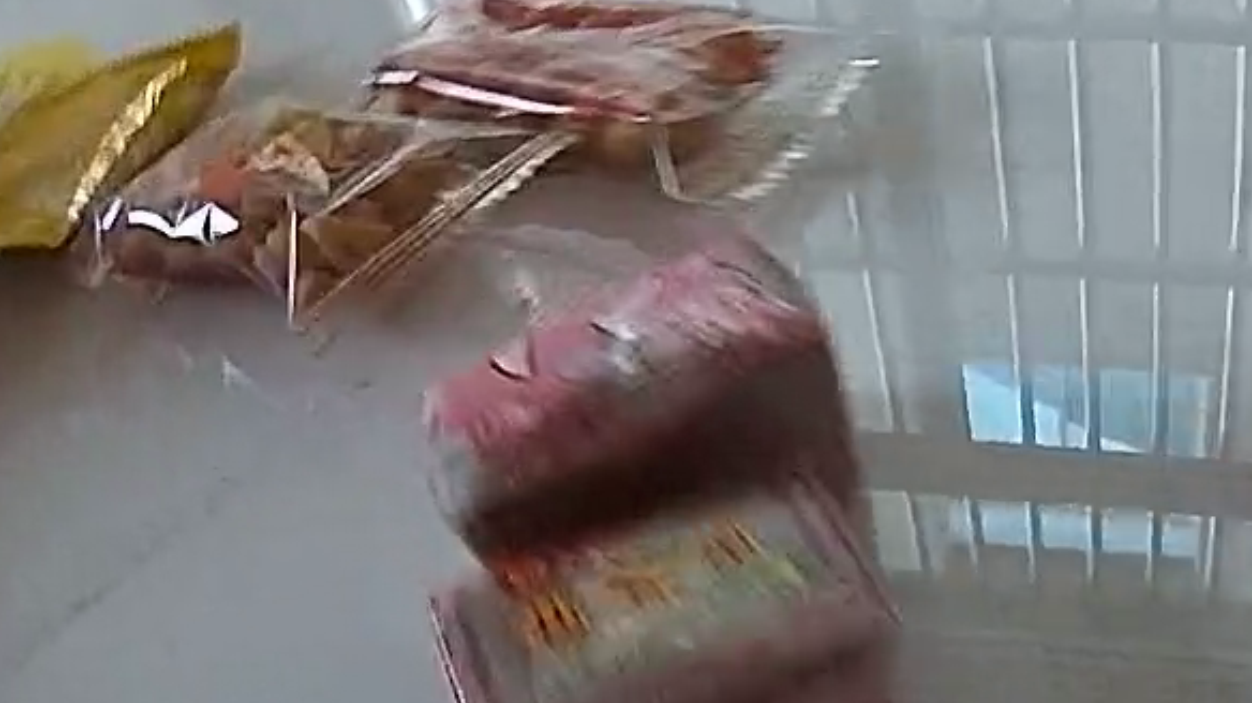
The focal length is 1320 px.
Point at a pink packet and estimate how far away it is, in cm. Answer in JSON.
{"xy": [691, 376], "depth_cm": 15.1}
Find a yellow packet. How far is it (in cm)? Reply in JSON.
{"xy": [37, 133], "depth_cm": 27.6}
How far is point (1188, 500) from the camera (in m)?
0.163
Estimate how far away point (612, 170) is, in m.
0.221
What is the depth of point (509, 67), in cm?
23.5
